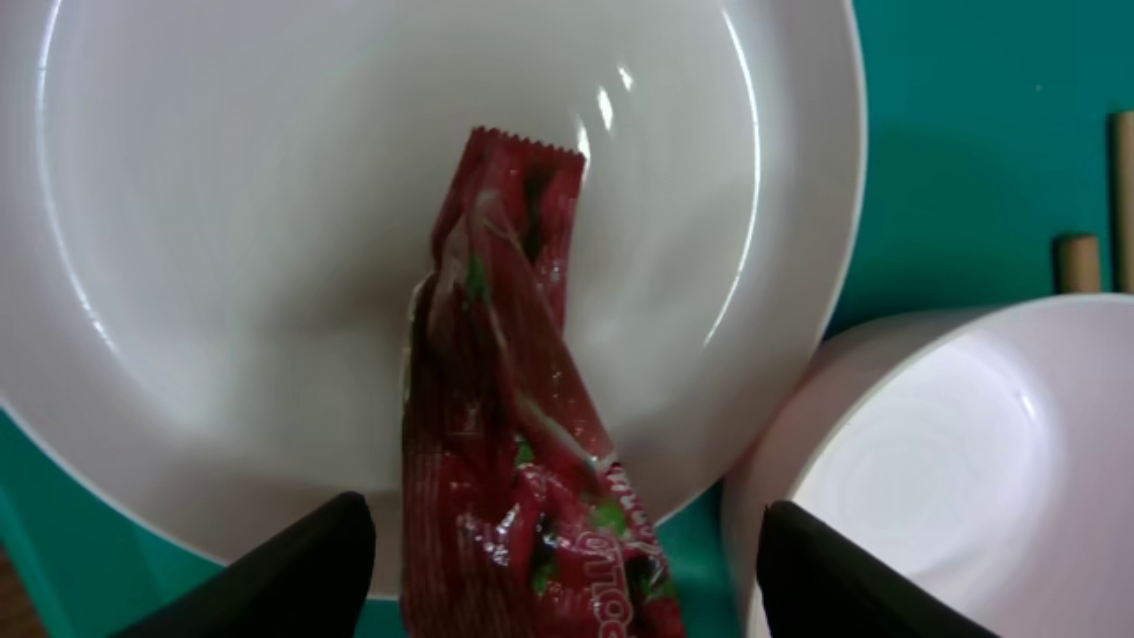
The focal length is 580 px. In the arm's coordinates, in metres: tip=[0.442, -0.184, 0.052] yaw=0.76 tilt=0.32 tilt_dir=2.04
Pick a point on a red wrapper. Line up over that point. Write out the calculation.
Red wrapper: pixel (534, 559)
Spot straight below the gripper: (561, 521)
Gap right in the image: about -0.004 m
Gap up in the image: about -0.006 m
Image right, in the arm's axes = (cos(yaw), sin(yaw)) = (cos(0.76), sin(0.76)) = (0.725, 0.689)
Image up, in the arm's axes = (-sin(yaw), cos(yaw)) = (-0.689, 0.725)
Move = gap right * image right + gap up * image up = -0.004 * (0.725, 0.689) + (-0.006) * (-0.689, 0.725) = (0.001, -0.007) m
New position = tip + move = (0.442, -0.184) + (0.001, -0.007) = (0.443, -0.191) m
Distance to move = sqrt(0.001^2 + (-0.007)^2) = 0.007 m
Already lined up (within 0.02 m)? 0.007 < 0.02, so yes
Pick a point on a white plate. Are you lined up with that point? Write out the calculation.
White plate: pixel (234, 133)
Spot straight below the gripper: (561, 521)
Gap right in the image: about -0.069 m
Gap up in the image: about 0.070 m
Image right, in the arm's axes = (cos(yaw), sin(yaw)) = (cos(0.76), sin(0.76)) = (0.725, 0.689)
Image up, in the arm's axes = (-sin(yaw), cos(yaw)) = (-0.689, 0.725)
Move = gap right * image right + gap up * image up = -0.069 * (0.725, 0.689) + 0.070 * (-0.689, 0.725) = (-0.098, 0.003) m
New position = tip + move = (0.442, -0.184) + (-0.098, 0.003) = (0.344, -0.181) m
Distance to move = sqrt((-0.098)^2 + 0.003^2) = 0.098 m
Lined up (within 0.02 m)? 0.098 >= 0.02, so no
